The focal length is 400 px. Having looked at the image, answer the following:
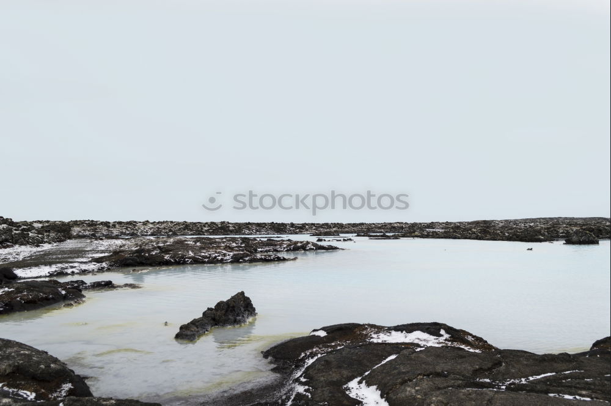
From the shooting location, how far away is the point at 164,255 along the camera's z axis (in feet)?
128

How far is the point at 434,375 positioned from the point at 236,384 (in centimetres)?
475

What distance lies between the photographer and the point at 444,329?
1227 cm

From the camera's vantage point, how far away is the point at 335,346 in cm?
1209

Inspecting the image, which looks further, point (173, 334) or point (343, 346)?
point (173, 334)

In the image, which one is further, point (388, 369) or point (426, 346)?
point (426, 346)

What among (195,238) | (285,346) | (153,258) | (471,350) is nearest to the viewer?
(471,350)

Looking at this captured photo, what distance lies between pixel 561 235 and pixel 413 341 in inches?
3120

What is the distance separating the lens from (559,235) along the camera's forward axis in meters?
76.6

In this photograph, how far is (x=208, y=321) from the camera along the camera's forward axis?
15.4 metres

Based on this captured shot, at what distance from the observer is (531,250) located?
48.9m

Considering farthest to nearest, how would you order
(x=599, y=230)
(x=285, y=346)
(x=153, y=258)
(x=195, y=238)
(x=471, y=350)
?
1. (x=599, y=230)
2. (x=195, y=238)
3. (x=153, y=258)
4. (x=285, y=346)
5. (x=471, y=350)

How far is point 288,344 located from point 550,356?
23.6 ft

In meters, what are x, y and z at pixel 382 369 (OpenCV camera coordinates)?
(1.79, 3.85, 9.27)

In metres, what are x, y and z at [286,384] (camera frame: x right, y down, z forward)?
(-0.45, 4.41, 9.73)

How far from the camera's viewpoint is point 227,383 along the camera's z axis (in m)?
10.0

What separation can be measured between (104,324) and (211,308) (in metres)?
4.27

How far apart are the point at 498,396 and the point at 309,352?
5826mm

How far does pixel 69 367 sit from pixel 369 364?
8367 millimetres

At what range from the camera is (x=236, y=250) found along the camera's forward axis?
43344mm

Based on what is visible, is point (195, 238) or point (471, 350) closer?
point (471, 350)

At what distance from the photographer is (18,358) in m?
8.95

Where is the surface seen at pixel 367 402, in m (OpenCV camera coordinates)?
(1.25, 4.01, 8.04)
